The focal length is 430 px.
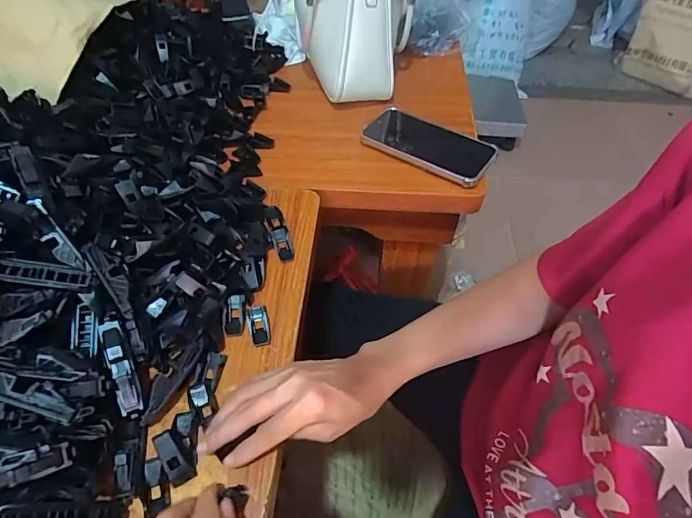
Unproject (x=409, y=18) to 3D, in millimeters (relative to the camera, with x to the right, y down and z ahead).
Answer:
(90, -341, 606)

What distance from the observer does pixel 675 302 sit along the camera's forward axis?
220 millimetres

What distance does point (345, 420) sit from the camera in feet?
1.091

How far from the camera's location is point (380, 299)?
0.663 metres

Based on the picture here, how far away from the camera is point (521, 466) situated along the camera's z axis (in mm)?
336

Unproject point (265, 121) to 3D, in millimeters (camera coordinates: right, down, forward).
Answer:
(-114, -195, 605)

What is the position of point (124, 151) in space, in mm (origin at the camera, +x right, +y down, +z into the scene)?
(-242, -118, 467)

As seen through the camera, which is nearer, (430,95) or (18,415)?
(18,415)

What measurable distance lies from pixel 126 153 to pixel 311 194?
8.18 inches

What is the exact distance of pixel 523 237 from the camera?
57.64 inches

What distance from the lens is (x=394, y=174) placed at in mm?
538

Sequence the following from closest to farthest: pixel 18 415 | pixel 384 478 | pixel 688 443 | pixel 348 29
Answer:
pixel 688 443 → pixel 18 415 → pixel 348 29 → pixel 384 478

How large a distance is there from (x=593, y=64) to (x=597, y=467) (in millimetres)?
1957

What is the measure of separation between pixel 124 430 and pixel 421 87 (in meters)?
0.593

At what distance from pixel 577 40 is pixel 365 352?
6.828 feet

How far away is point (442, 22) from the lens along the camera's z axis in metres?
0.696

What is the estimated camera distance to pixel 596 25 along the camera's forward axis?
1891 mm

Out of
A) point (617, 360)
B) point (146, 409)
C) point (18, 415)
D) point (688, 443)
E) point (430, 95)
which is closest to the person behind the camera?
point (688, 443)

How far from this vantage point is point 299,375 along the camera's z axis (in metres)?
0.331

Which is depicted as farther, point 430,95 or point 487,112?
point 487,112

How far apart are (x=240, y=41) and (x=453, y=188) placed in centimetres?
43.4

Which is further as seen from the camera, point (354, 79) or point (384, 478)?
point (384, 478)

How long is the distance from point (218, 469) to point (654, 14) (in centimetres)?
199.3
